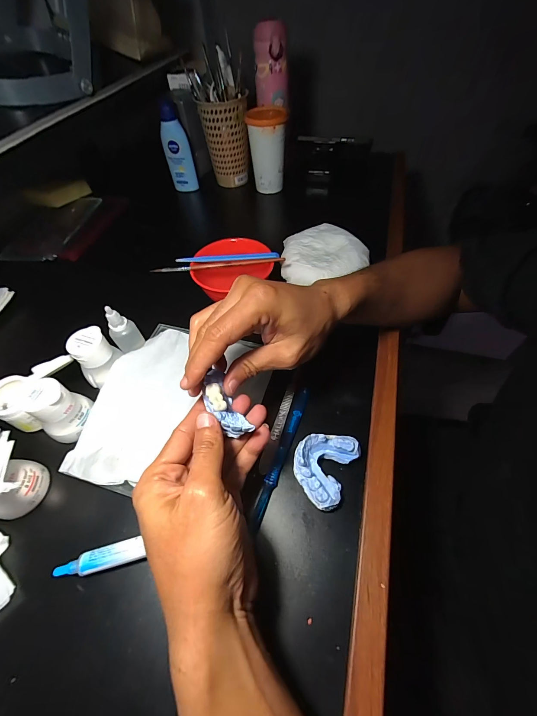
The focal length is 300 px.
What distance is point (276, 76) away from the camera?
53.0 centimetres

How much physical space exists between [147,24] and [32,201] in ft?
1.26

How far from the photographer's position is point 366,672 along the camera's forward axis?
0.673ft

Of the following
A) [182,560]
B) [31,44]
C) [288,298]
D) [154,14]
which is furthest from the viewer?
[154,14]

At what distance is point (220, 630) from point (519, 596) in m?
0.49

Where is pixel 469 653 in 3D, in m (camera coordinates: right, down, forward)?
(0.257, 0.378, 0.383)

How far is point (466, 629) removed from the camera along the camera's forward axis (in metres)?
0.40

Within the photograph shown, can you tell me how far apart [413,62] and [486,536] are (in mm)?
888

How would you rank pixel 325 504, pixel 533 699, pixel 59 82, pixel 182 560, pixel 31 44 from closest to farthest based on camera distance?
pixel 182 560
pixel 325 504
pixel 533 699
pixel 59 82
pixel 31 44

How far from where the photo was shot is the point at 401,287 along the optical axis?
12.04 inches

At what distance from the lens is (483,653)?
0.38 meters

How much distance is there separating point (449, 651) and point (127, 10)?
110.9 cm

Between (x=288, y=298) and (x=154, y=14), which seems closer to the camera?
(x=288, y=298)

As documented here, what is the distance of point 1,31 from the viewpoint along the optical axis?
0.45 metres

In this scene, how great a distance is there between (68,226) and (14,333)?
269mm

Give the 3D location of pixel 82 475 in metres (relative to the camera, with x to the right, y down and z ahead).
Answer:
(-0.168, 0.107, 0.270)

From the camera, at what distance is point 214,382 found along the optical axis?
0.24m

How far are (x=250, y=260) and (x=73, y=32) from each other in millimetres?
386

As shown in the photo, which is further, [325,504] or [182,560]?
[325,504]

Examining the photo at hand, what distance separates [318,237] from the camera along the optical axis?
44.0cm

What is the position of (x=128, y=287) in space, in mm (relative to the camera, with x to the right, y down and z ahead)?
(-314, -159, 668)

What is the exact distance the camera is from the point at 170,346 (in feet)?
1.17

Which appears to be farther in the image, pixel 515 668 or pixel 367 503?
pixel 515 668
